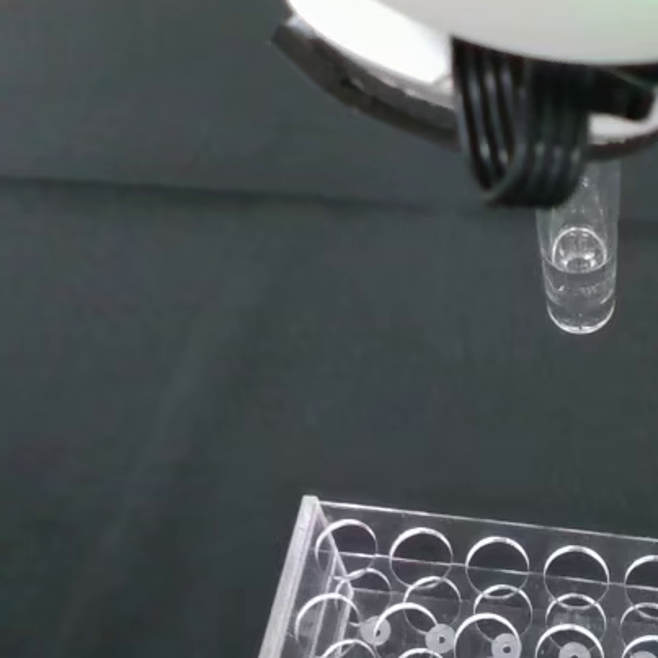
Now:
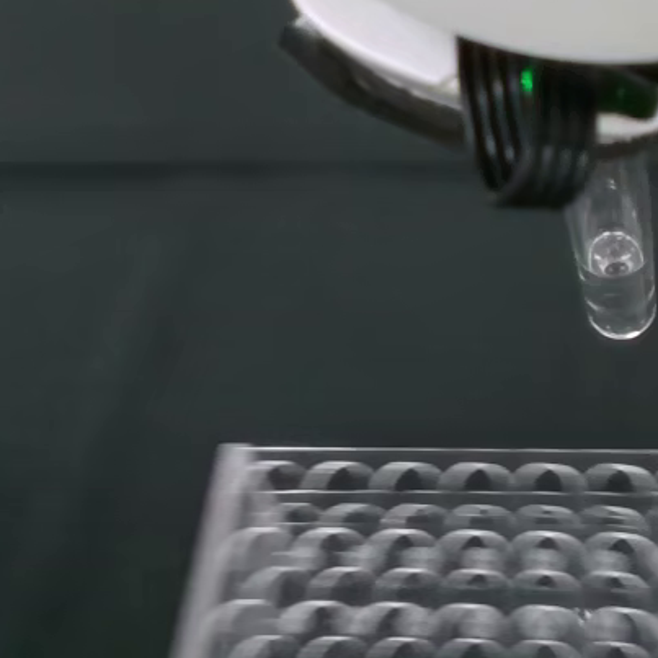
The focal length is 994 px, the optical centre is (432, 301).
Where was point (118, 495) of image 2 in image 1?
[187, 541]
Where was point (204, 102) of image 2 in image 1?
[303, 130]
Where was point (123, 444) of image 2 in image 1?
[196, 486]
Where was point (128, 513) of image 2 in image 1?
[196, 561]
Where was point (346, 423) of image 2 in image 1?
[436, 480]
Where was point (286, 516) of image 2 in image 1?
[366, 579]
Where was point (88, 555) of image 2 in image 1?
[152, 605]
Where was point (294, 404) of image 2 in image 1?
[380, 454]
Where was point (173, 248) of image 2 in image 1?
[262, 280]
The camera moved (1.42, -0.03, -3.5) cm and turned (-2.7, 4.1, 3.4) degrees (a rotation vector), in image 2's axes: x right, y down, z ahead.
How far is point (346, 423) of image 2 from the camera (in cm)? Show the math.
Same point in image 1: (436, 480)
Lens distortion: small
Corrected for the turn = (436, 480) rotated by (2.7, -4.1, -3.4) degrees = (374, 434)
Parallax in x = 374 - 346 = 28 px
Pixels from centre = 374 - 432 = -58 px
Depth = (focal length * move right - pixels from centre * move ahead) / parallax = (994 * 1.42 - (-58) * (-3.5)) / 28 = (1411.48 - 203) / 28 = 1208.48 / 28 = 43.2 cm
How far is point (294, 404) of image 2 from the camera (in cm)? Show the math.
Same point in image 1: (380, 454)
Lens distortion: small
Corrected for the turn = (380, 454) rotated by (2.7, -4.1, -3.4) degrees = (317, 412)
Parallax in x = 317 - 294 = 23 px
Pixels from centre = 317 - 432 = -115 px
Depth = (focal length * move right - pixels from centre * move ahead) / parallax = (994 * 1.42 - (-115) * (-3.5)) / 23 = (1411.48 - 402.5) / 23 = 1008.98 / 23 = 43.9 cm
